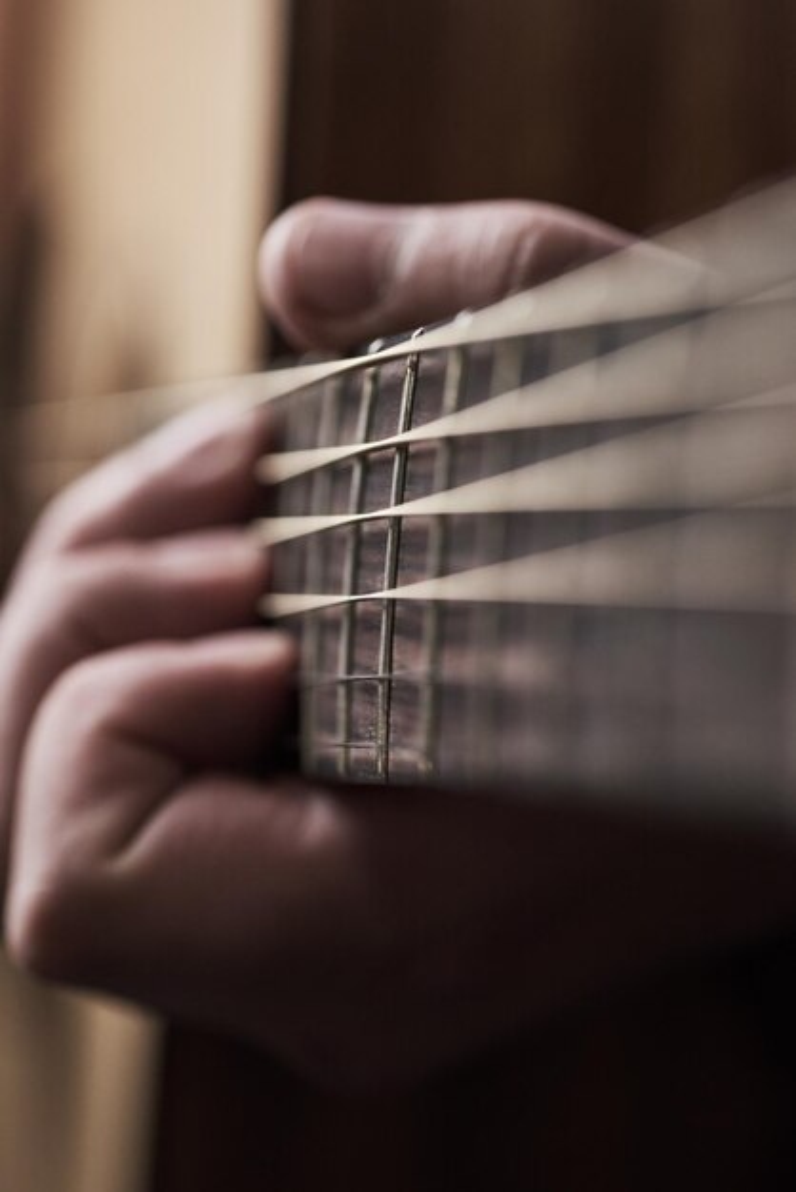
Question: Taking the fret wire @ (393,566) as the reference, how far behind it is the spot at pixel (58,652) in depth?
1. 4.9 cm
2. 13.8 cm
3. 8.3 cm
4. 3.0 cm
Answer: 3

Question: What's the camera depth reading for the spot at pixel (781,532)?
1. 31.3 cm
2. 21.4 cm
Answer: 2

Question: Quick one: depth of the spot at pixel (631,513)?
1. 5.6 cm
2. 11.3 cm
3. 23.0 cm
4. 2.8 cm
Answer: 3

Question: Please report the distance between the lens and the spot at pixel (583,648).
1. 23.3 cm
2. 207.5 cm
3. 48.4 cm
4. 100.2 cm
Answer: 1

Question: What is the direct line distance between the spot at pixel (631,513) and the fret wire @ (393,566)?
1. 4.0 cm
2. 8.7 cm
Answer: 1

